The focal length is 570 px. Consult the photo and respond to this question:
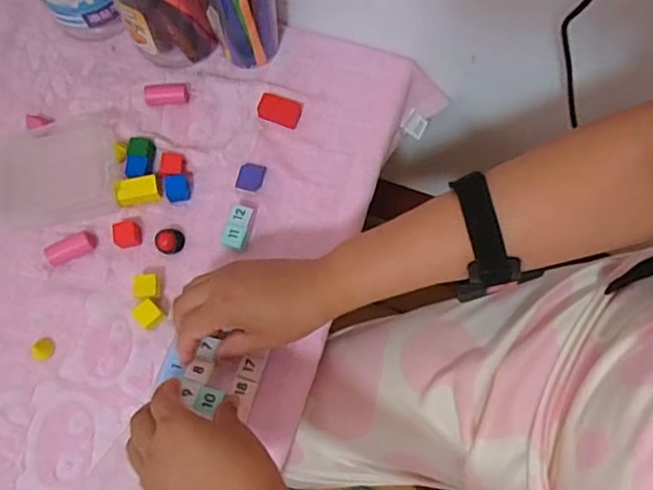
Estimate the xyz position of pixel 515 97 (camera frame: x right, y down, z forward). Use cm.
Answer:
(20.9, -16.4, 63.0)

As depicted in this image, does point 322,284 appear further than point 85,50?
No

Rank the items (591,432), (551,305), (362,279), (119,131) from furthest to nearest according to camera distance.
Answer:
(119,131) → (551,305) → (362,279) → (591,432)

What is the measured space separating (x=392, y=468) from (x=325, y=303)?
19.8 cm

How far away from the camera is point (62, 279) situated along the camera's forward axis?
0.549m

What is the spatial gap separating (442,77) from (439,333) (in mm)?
298

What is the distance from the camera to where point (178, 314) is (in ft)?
1.536

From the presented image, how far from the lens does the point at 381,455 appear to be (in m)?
0.522

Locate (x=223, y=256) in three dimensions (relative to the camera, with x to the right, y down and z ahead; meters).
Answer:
(-0.101, 0.012, 0.560)

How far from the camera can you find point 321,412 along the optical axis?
530mm

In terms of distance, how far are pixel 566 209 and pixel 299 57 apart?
14.71 inches

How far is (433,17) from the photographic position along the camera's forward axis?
22.73 inches

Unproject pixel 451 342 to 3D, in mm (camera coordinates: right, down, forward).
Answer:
(108, 84, 490)

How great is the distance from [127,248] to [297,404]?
0.224 m

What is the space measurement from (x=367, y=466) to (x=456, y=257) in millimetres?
242

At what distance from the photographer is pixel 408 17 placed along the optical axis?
23.08 inches

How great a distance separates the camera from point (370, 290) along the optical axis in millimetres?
425

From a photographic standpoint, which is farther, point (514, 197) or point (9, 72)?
point (9, 72)

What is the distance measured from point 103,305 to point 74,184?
133 millimetres

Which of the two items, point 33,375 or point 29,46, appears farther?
point 29,46

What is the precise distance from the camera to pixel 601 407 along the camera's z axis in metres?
0.369

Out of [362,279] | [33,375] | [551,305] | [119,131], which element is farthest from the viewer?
[119,131]

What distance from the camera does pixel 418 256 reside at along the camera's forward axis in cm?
41.6
